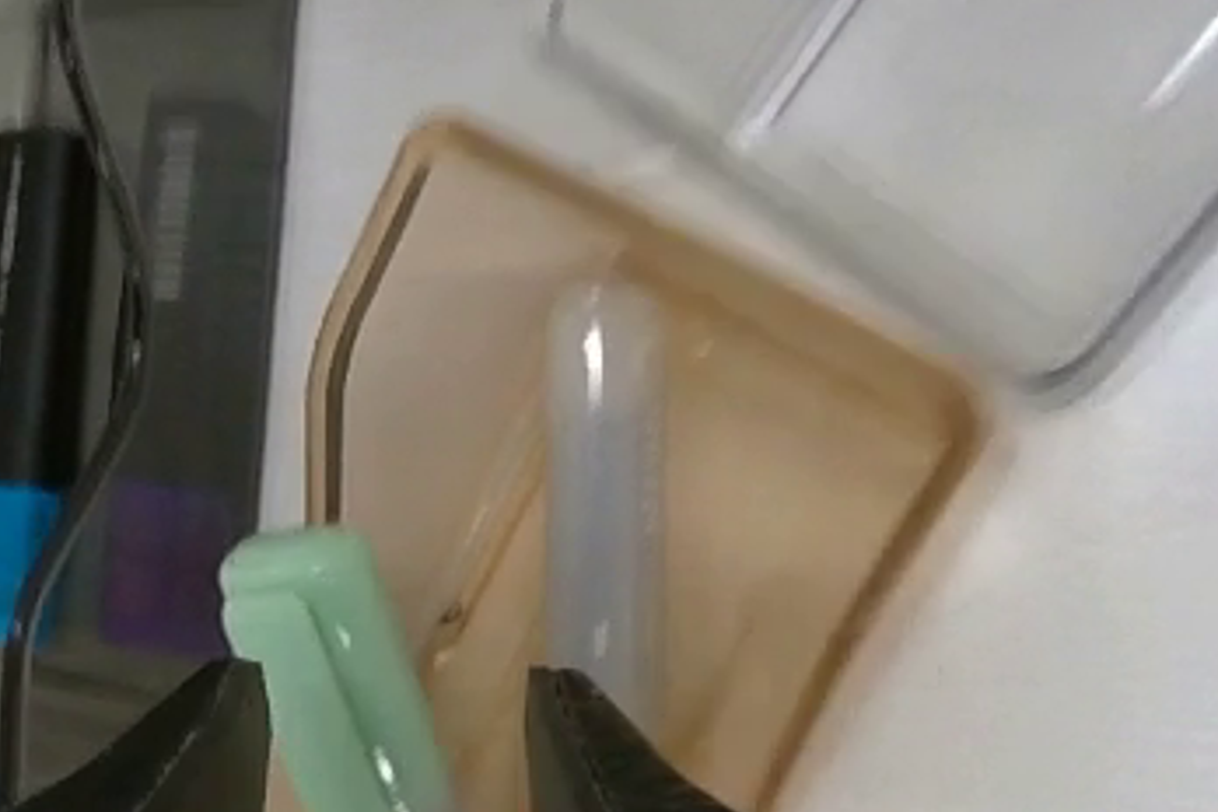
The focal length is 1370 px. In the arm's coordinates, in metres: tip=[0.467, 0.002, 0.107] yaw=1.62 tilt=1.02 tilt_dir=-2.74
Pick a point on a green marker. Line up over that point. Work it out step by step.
Green marker: at (330, 649)
Going straight down, the gripper lands at: (648, 657)
Offset right in the image ≈ -0.029 m
Offset up in the image ≈ 0.002 m
Image right, in the arm's axes = (cos(yaw), sin(yaw)) = (cos(1.62), sin(1.62)) = (-0.049, 0.999)
Image up, in the arm's axes = (-sin(yaw), cos(yaw)) = (-0.999, -0.049)
Move = offset right * image right + offset up * image up = -0.029 * (-0.049, 0.999) + 0.002 * (-0.999, -0.049) = (-0.001, -0.029) m
New position = tip + move = (0.467, 0.002) + (-0.001, -0.029) = (0.466, -0.027) m
Length of the move = sqrt((-0.001)^2 + (-0.029)^2) = 0.029 m
Lined up to begin with (within 0.02 m)? 0.029 >= 0.02, so no
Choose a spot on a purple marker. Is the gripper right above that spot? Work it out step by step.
Purple marker: at (166, 558)
Going straight down, the gripper lands at: (648, 657)
Offset right in the image ≈ -0.086 m
Offset up in the image ≈ 0.017 m
Image right, in the arm's axes = (cos(yaw), sin(yaw)) = (cos(1.62), sin(1.62)) = (-0.049, 0.999)
Image up, in the arm's axes = (-sin(yaw), cos(yaw)) = (-0.999, -0.049)
Move = offset right * image right + offset up * image up = -0.086 * (-0.049, 0.999) + 0.017 * (-0.999, -0.049) = (-0.013, -0.087) m
New position = tip + move = (0.467, 0.002) + (-0.013, -0.087) = (0.454, -0.085) m
Length of the move = sqrt((-0.013)^2 + (-0.087)^2) = 0.088 m
Lined up (within 0.02 m)? 0.088 >= 0.02, so no
